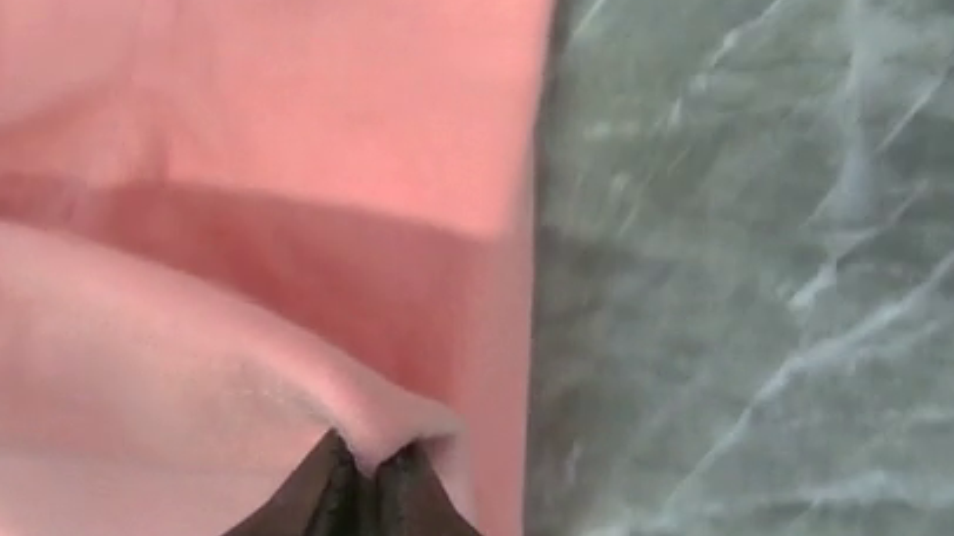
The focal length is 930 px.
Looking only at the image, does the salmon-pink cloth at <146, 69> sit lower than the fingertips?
No.

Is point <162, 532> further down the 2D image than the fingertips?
Yes.

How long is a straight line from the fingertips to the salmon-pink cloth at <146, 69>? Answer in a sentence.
I estimate 114 mm.

